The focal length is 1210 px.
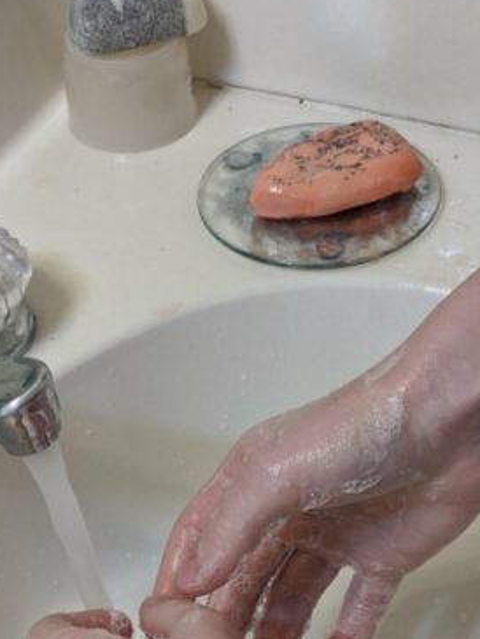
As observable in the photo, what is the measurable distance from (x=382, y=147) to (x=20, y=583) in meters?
0.27

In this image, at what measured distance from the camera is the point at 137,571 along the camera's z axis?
0.59 m

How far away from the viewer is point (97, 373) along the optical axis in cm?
55

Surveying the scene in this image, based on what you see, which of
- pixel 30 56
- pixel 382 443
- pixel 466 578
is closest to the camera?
pixel 382 443

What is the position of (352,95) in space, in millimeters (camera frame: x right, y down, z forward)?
(59, -116, 650)

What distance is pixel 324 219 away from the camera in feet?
1.93

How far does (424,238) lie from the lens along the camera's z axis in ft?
1.89

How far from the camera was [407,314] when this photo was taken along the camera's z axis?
0.57 metres

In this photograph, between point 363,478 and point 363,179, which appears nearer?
point 363,478

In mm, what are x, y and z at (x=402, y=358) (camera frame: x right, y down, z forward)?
(59, 14, 441)

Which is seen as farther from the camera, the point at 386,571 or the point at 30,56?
the point at 30,56

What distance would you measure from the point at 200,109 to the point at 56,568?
259mm

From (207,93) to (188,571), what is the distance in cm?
31

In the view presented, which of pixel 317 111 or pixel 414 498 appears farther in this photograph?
pixel 317 111

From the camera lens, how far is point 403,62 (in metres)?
0.62

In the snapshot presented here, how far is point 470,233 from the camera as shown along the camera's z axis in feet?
1.89

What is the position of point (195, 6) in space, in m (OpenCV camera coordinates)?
(-0.02, -0.15, 0.63)

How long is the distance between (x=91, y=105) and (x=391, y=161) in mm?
158

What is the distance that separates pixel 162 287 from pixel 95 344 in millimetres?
46

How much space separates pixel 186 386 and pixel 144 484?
0.06 metres

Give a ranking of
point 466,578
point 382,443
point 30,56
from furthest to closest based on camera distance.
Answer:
point 30,56 > point 466,578 > point 382,443

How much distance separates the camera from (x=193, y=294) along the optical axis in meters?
0.56

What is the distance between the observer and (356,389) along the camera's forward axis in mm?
446
